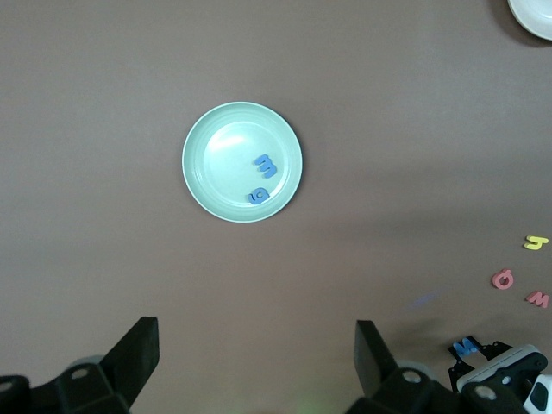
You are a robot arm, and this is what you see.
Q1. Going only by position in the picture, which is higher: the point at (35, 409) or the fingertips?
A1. the fingertips

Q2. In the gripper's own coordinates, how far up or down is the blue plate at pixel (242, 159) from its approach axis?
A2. 11.2cm up

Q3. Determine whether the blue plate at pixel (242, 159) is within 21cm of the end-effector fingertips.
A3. no

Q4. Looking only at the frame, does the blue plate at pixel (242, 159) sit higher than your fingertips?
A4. yes

